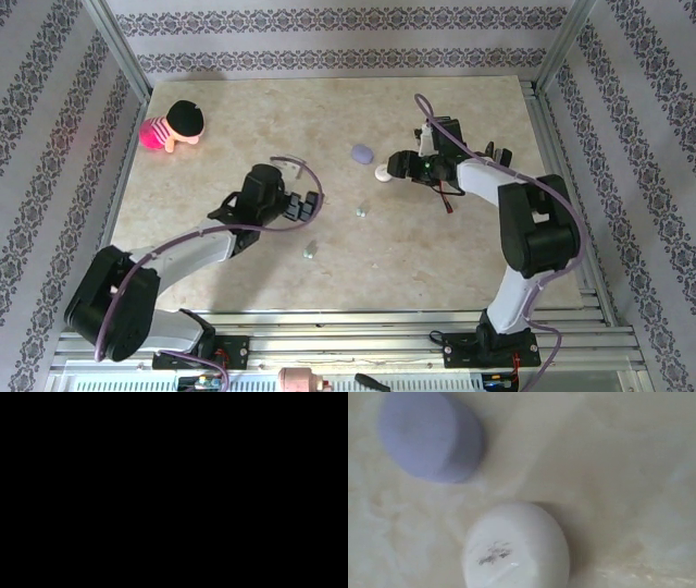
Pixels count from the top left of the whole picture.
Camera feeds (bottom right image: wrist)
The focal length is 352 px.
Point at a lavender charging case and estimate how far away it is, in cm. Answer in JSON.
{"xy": [429, 430], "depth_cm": 15.4}
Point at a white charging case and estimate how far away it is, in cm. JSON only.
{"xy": [517, 562], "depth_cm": 13.2}
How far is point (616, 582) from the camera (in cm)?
13.3
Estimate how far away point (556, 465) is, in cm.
15.0
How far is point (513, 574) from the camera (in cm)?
13.2
